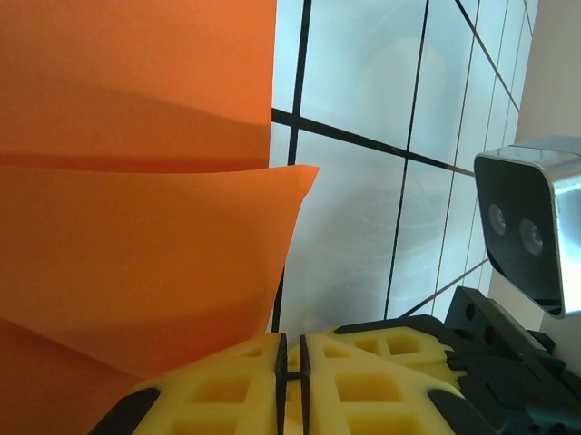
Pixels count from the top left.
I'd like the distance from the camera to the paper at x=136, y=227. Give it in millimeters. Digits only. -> 76
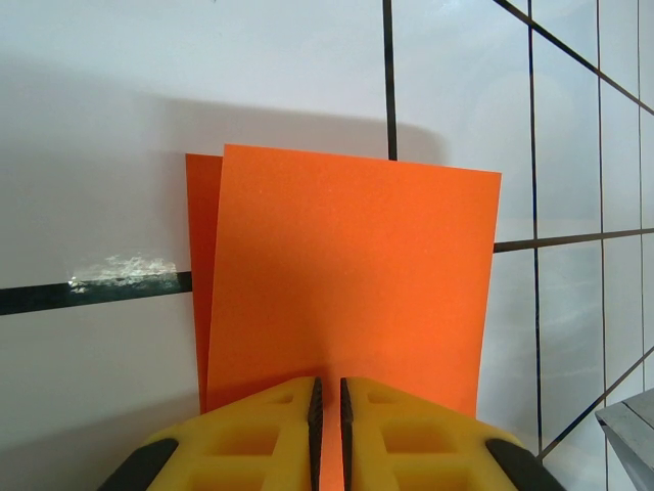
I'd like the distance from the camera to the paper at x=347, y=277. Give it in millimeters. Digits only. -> 94
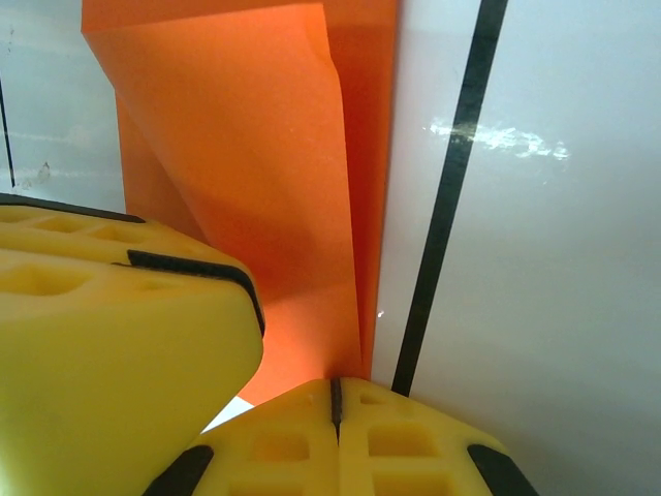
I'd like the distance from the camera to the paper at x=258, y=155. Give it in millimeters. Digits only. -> 81
